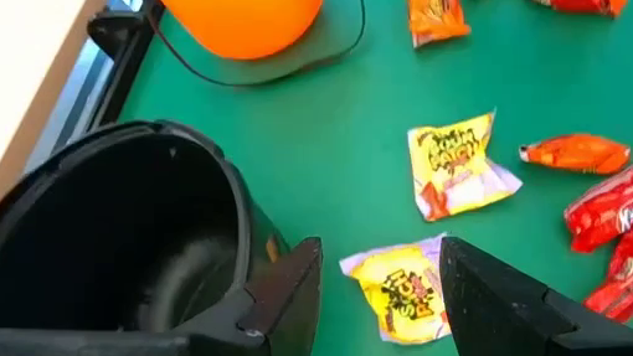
The distance between the camera and the yellow candy at (x=405, y=290) comes out to 10.3 in.
Looking at the spot at (x=405, y=109) and the spot at (x=586, y=236), the one further back is the spot at (x=405, y=109).
The distance from the camera to the spot at (x=235, y=111) is 16.0 in.
